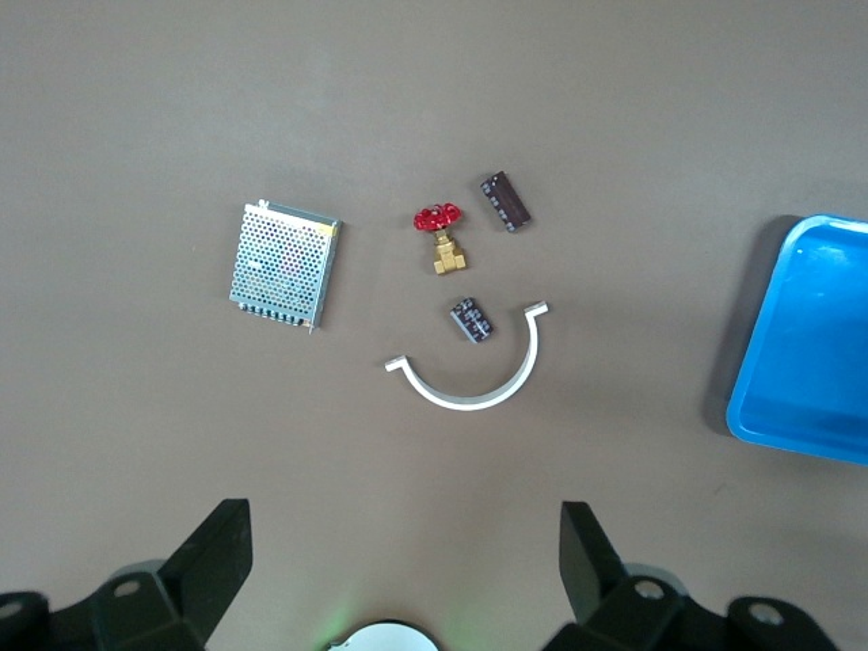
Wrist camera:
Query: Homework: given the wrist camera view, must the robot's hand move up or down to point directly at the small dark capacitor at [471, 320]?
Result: Up.
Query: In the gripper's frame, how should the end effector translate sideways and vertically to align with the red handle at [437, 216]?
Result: Right by 9 millimetres; up by 149 millimetres.
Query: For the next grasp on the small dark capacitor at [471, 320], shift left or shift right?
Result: Right.
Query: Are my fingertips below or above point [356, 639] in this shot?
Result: Above.
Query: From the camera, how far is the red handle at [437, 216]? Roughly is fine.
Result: 562 millimetres.
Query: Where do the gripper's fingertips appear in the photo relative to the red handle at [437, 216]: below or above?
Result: Below.
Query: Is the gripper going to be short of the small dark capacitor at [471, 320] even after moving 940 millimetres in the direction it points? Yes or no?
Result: No.
